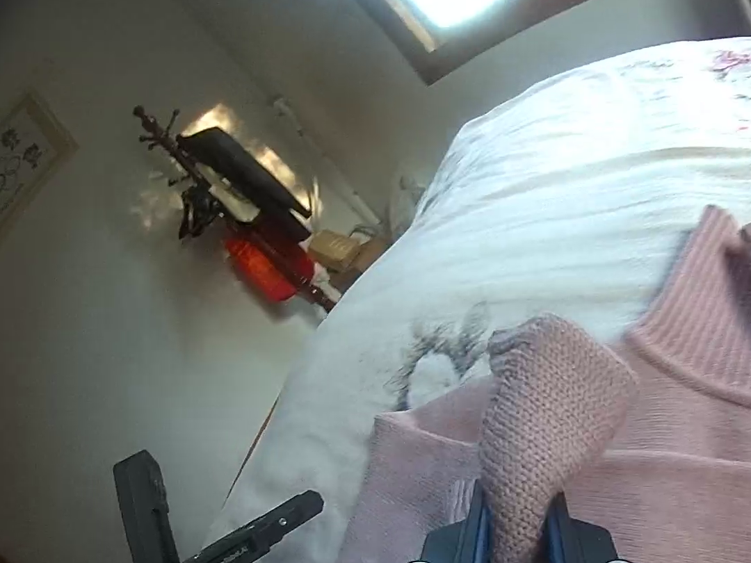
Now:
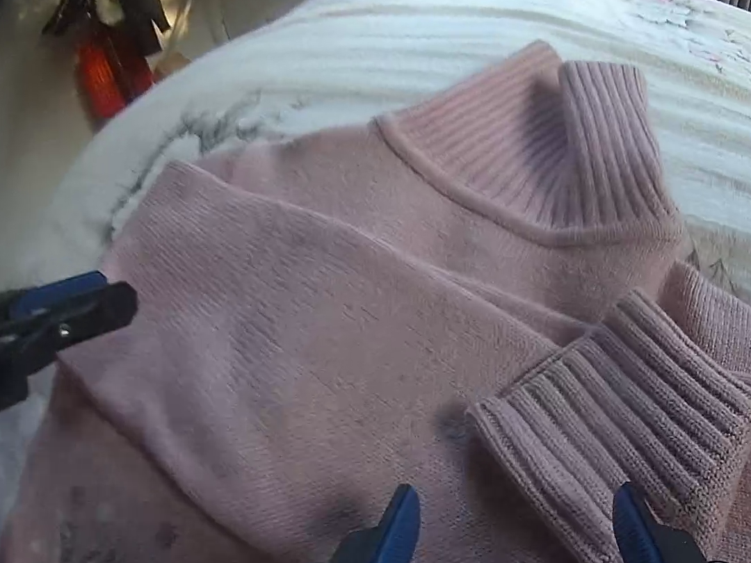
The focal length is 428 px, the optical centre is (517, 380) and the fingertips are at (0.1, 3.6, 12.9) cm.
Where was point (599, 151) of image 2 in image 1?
out of view
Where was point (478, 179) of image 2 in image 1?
[724, 372]
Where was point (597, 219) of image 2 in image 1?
out of view
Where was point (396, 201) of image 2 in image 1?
[676, 412]
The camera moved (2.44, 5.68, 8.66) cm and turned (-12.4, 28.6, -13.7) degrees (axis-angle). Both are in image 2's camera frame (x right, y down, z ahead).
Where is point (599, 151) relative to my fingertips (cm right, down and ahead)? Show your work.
Same point in image 1: out of view, so can't triangulate
Estimated depth ~ 20.4 cm
Right of the camera ~ 4.4 cm
Down from the camera ~ -12.4 cm
Offset = (right, down, depth) - fingertips = (4.4, -12.4, 20.4) - (0.1, 3.6, 12.9) = (4.3, -16.0, 7.5) cm
Between the fingers? no
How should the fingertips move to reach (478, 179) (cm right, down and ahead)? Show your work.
Same point in image 1: (724, 372)
Lens distortion: too large to triangulate
Estimated depth ~ 20.8 cm
Right of the camera ~ -2.1 cm
Down from the camera ~ -10.7 cm
Offset = (right, down, depth) - fingertips = (-2.1, -10.7, 20.8) - (0.1, 3.6, 12.9) = (-2.2, -14.3, 7.9) cm
Between the fingers? no
